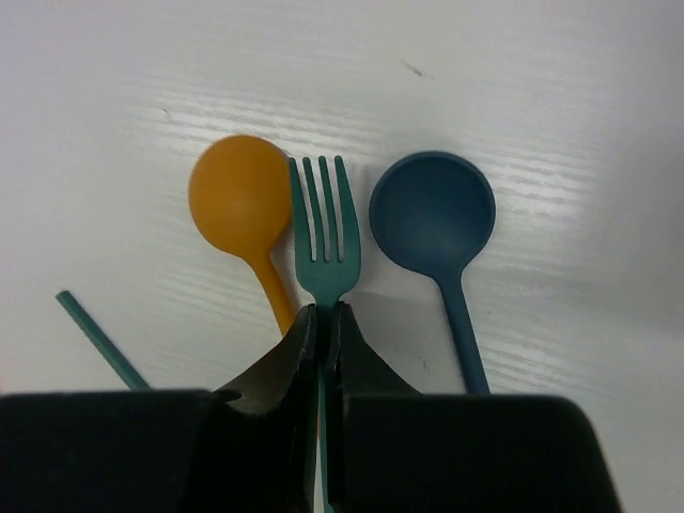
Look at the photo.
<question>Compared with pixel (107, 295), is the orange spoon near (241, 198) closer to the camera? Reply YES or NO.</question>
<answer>YES</answer>
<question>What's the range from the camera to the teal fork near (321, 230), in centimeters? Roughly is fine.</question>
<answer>Looks like 14 centimeters.</answer>
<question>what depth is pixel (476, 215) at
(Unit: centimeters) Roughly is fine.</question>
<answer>Roughly 14 centimeters.</answer>
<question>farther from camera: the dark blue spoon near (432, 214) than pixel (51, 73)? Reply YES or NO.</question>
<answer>NO</answer>
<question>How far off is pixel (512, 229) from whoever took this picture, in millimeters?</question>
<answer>Somewhere near 149 millimeters.</answer>
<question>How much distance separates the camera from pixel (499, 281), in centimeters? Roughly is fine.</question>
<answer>It's 15 centimeters away.</answer>
